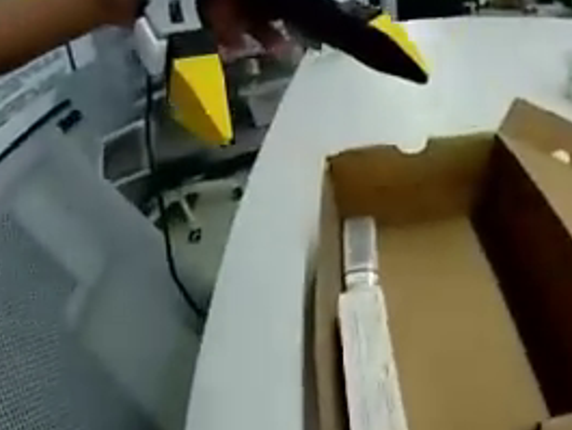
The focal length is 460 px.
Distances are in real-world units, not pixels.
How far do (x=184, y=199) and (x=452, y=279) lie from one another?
2084mm

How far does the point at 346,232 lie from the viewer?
397 mm

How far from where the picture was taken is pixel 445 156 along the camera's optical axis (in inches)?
15.40

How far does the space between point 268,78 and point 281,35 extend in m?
2.56

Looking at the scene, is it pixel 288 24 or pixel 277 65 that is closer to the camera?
pixel 288 24

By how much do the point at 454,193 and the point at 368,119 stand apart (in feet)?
1.08

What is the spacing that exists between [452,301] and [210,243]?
1821mm

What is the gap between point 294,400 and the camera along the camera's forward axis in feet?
0.98

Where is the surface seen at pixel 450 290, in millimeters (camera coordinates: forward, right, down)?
(340, 129, 59)

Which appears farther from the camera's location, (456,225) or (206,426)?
(456,225)

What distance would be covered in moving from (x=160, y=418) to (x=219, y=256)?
5.428 feet

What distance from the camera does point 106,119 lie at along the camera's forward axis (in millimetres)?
2046

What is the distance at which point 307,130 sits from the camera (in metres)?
0.73

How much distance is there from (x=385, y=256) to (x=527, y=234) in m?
0.13

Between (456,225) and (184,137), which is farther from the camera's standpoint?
(184,137)

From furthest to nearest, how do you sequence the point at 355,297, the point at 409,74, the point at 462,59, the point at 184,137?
the point at 184,137 > the point at 462,59 > the point at 355,297 > the point at 409,74

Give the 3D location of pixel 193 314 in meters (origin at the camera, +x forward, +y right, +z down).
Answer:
(0.435, -0.093, 0.089)

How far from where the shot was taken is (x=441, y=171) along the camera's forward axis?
1.311ft

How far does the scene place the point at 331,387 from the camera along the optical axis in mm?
211

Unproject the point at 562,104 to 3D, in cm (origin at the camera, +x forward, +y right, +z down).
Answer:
(64.8, 42.5, -21.0)

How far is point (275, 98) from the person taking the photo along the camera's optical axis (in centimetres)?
256.2

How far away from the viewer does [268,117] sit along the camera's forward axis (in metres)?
2.62

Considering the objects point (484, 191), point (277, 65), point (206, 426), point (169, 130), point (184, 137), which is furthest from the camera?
point (277, 65)
